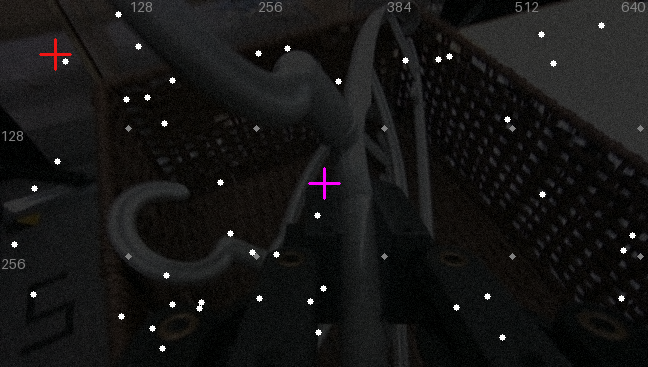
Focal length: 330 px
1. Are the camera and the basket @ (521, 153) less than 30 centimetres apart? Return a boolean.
true
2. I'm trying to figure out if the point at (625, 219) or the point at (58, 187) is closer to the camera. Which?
point at (625, 219)
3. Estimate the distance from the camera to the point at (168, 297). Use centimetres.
18.3
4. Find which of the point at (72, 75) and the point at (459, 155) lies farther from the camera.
point at (72, 75)
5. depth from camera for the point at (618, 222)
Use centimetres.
18.4
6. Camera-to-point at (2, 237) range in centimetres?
107.3
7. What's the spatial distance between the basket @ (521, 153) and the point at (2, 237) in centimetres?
146.8
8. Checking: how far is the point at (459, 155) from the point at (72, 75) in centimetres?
207.3
